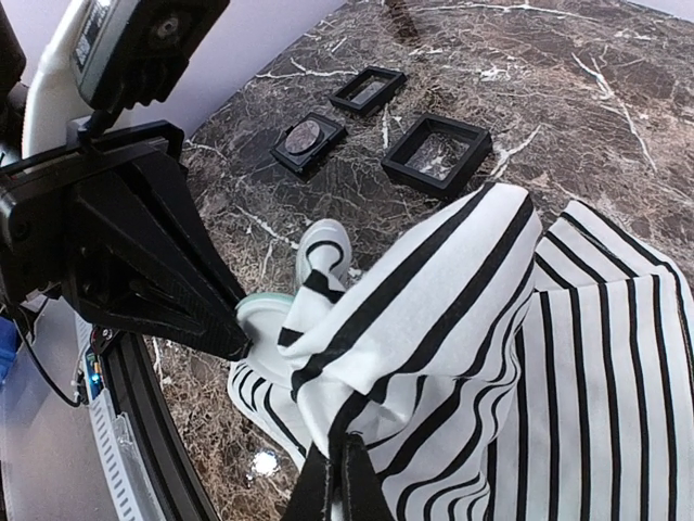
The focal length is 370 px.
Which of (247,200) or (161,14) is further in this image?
(247,200)

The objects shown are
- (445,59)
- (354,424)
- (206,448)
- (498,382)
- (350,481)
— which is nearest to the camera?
(350,481)

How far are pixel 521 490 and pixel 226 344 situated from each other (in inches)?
6.99

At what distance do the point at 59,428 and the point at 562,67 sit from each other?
2.428 feet

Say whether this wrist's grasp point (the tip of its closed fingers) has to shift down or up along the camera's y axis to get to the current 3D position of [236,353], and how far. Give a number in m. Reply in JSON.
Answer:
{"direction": "up", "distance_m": 0.021}

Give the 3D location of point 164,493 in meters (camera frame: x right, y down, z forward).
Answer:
(-0.153, 0.205, 0.260)

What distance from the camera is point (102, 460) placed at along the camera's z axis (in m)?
0.309

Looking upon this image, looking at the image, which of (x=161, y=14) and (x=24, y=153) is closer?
(x=161, y=14)

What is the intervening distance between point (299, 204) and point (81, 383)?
1.218 ft

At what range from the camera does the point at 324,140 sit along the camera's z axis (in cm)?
37.0

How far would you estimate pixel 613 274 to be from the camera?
0.627 feet

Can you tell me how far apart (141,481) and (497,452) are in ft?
1.012

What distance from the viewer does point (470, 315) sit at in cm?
10.2

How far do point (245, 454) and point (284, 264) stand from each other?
16.3cm

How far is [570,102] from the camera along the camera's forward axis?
26.6 cm

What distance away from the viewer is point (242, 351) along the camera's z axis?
12.1 cm

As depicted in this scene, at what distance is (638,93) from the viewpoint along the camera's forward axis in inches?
9.25

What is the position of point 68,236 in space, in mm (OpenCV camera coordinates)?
(-96, -9, 109)

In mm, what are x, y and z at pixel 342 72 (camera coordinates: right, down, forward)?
(7, -248, 446)

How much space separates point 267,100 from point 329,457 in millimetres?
512

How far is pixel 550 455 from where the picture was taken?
16.5 cm

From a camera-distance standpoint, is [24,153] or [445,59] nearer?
[24,153]

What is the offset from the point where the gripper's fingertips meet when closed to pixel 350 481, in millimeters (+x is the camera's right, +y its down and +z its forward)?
(2, -6, -25)

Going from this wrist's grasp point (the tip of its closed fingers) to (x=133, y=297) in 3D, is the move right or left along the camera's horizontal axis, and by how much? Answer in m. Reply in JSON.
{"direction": "left", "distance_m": 0.084}

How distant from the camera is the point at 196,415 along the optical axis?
0.945ft

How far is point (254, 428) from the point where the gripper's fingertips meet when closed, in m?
0.191

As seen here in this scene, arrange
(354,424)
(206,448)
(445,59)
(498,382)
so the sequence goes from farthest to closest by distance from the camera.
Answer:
(445,59) → (206,448) → (498,382) → (354,424)
